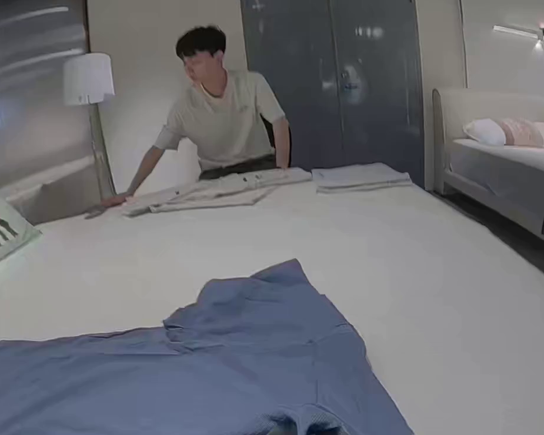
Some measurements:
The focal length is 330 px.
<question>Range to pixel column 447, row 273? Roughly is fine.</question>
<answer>Roughly 45 cm.</answer>
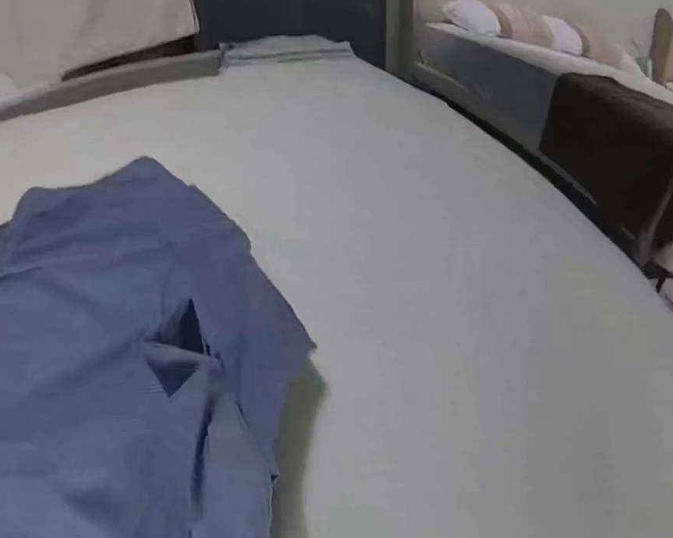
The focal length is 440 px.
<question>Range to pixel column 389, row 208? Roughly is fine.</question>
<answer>Roughly 38 cm.</answer>
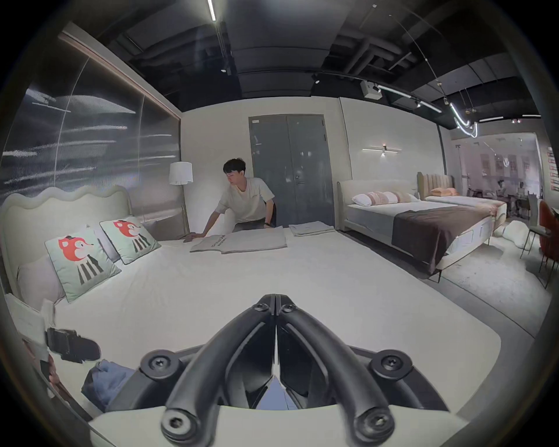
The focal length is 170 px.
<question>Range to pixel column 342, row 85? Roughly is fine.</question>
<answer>Roughly 265 cm.</answer>
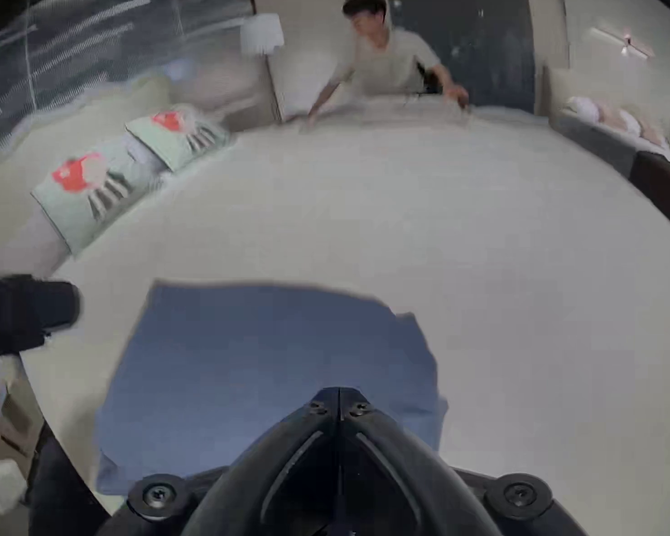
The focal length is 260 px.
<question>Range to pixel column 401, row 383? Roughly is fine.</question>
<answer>Roughly 14 cm.</answer>
